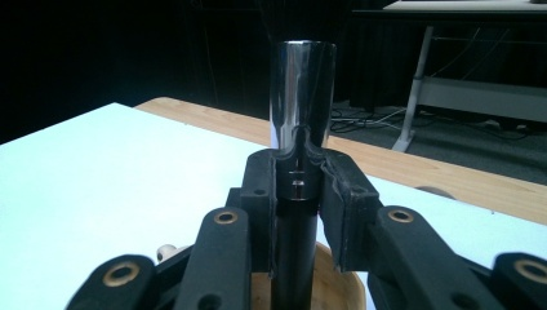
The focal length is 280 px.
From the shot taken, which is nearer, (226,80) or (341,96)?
(226,80)

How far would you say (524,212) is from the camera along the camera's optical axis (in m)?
0.27

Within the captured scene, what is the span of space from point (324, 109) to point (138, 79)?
1355mm

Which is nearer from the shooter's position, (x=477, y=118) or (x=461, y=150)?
(x=461, y=150)

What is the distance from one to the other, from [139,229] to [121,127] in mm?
248

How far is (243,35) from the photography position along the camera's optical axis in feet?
4.60

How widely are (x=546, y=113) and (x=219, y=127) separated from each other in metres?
1.54

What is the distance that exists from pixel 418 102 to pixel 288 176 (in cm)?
158.8

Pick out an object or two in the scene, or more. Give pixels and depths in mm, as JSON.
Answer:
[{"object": "slim dark brush", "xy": [299, 129], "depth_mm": 85}]

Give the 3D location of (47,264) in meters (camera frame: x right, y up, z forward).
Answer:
(-0.187, -0.090, 0.230)

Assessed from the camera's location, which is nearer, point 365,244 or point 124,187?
point 365,244

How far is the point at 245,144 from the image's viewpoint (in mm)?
384

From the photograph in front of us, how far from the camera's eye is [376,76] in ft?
6.07

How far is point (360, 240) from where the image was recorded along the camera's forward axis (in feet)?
0.25

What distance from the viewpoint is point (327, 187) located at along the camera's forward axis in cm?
8.7

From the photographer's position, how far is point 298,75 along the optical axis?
0.267 feet

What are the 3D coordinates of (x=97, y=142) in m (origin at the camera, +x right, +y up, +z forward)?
(-0.255, 0.018, 0.405)

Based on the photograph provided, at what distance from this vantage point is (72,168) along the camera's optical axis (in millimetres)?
349
